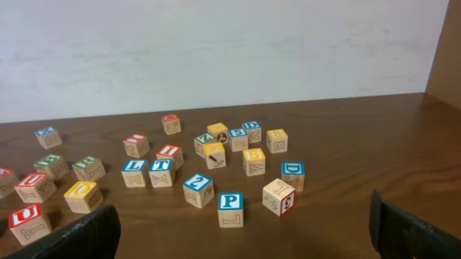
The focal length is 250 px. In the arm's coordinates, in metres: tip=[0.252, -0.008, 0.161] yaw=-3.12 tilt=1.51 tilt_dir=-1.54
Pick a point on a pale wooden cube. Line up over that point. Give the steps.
Pale wooden cube: pixel (278, 191)
Going straight down, the gripper lands: below the image
Gap right in the image ≈ 0.035 m
Gap up in the image ≈ 0.174 m
Image right, in the arm's axes = (cos(yaw), sin(yaw)) = (cos(-3.12), sin(-3.12)) = (-1.000, -0.022)
Image up, in the arm's axes = (-sin(yaw), cos(yaw)) = (0.022, -1.000)
Move = gap right × image right + gap up × image up = 0.035 × (-1.000, -0.022) + 0.174 × (0.022, -1.000) = (-0.031, -0.175) m
New position = tip + move = (0.252, -0.008) + (-0.031, -0.175) = (0.221, -0.183) m
Length of the move = √((-0.031)² + (-0.175)²) = 0.178 m
Lined up already (within 0.02 m)? 0.178 ≥ 0.02, so no
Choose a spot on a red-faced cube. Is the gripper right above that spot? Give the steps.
Red-faced cube: pixel (34, 188)
Going straight down, the gripper lands: below the image
Gap right in the image ≈ -0.293 m
Gap up in the image ≈ 0.192 m
Image right, in the arm's axes = (cos(yaw), sin(yaw)) = (cos(-3.12), sin(-3.12)) = (-1.000, -0.022)
Image up, in the arm's axes = (-sin(yaw), cos(yaw)) = (0.022, -1.000)
Move = gap right × image right + gap up × image up = -0.293 × (-1.000, -0.022) + 0.192 × (0.022, -1.000) = (0.297, -0.186) m
New position = tip + move = (0.252, -0.008) + (0.297, -0.186) = (0.549, -0.194) m
Length of the move = √(0.297² + (-0.186)²) = 0.350 m
Lined up (within 0.02 m)? 0.350 ≥ 0.02, so no
